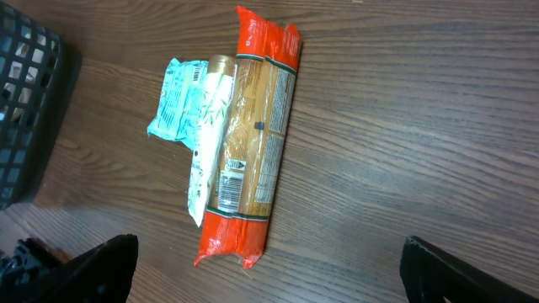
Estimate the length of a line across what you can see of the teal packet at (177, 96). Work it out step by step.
Real size ≈ 12.0 cm
Opposite edges: (170, 140), (184, 61)
Size in pixels = √((184 - 170)² + (140 - 61)²) = 80 px
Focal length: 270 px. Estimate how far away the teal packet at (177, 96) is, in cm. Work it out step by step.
Depth = focal length × real size / size in pixels = 270 × 12.0 / 80 = 40.5 cm
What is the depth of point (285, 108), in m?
0.333
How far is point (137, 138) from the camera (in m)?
0.449
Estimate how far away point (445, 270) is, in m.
0.071
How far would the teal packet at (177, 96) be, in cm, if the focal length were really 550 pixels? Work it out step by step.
Depth = focal length × real size / size in pixels = 550 × 12.0 / 80 = 82.5 cm
